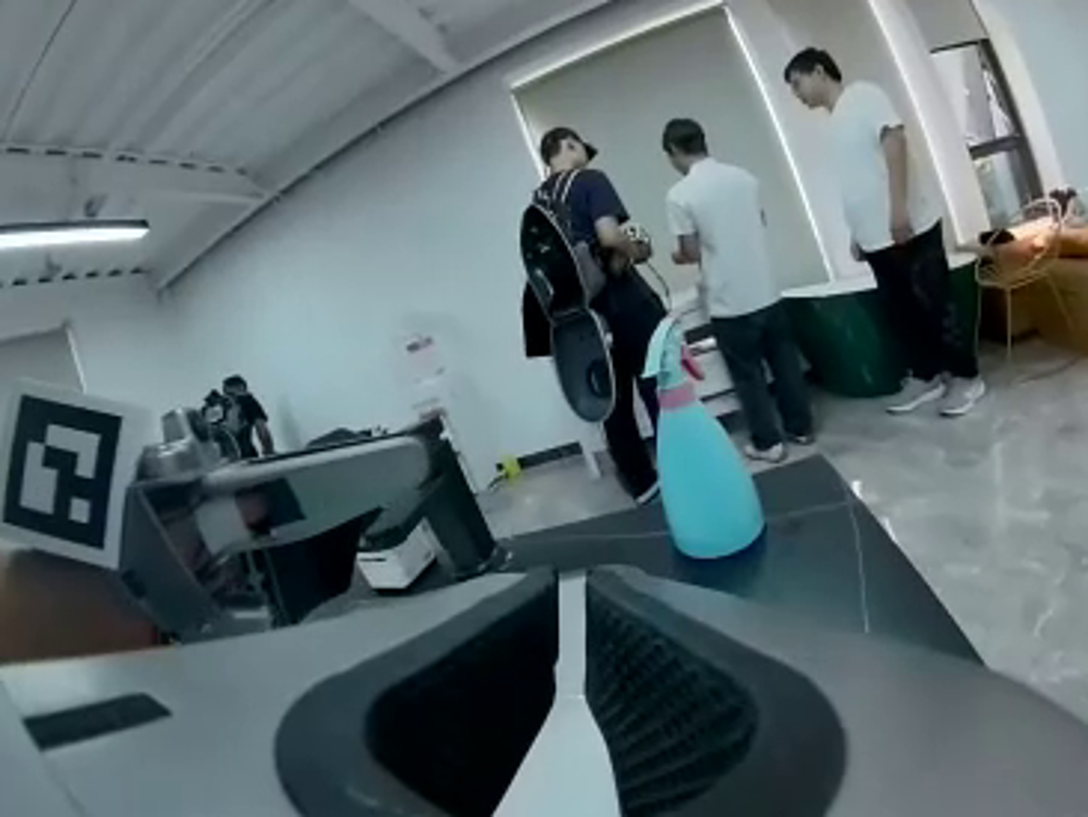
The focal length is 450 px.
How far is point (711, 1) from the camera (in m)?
2.503
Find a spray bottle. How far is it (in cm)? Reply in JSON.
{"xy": [711, 497], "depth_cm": 36.8}
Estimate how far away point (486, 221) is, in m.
3.022
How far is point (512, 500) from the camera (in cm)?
280.3
